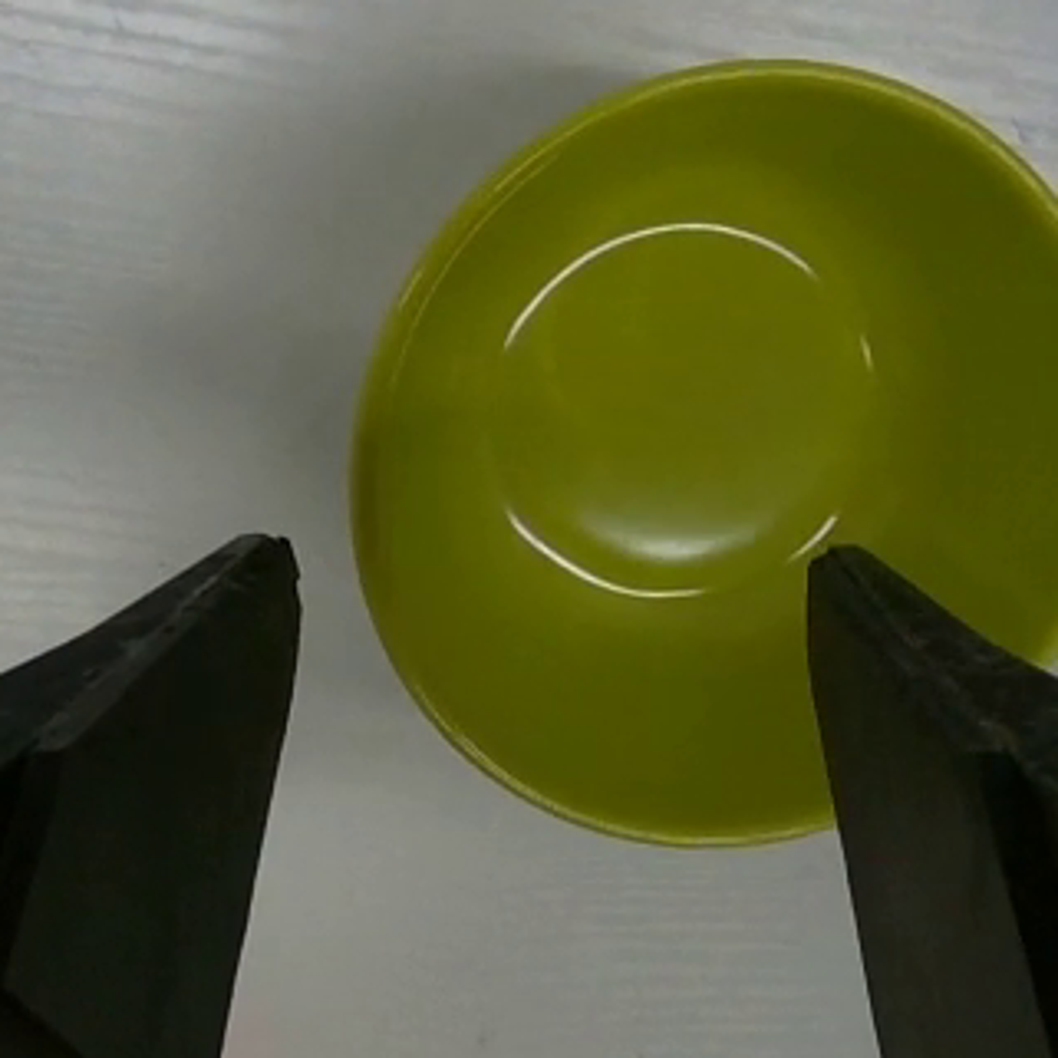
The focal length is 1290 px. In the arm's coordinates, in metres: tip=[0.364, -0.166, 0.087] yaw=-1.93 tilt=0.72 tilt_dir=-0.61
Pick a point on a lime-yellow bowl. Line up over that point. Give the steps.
Lime-yellow bowl: at (769, 311)
Going straight down, the gripper lands at: (487, 453)
Error right in the picture: about 0.048 m
Error up in the picture: about 0.022 m
Picture right, in the arm's axes = (cos(yaw), sin(yaw)) = (cos(-1.93), sin(-1.93)) = (-0.352, -0.936)
Picture up, in the arm's axes = (-sin(yaw), cos(yaw)) = (0.936, -0.352)
Move = error right * picture right + error up * picture up = 0.048 * (-0.352, -0.936) + 0.022 * (0.936, -0.352) = (0.004, -0.053) m
New position = tip + move = (0.364, -0.166) + (0.004, -0.053) = (0.368, -0.219) m
Length of the move = sqrt(0.004^2 + (-0.053)^2) = 0.053 m
Lined up before the move (within 0.02 m)? 0.053 >= 0.02, so no
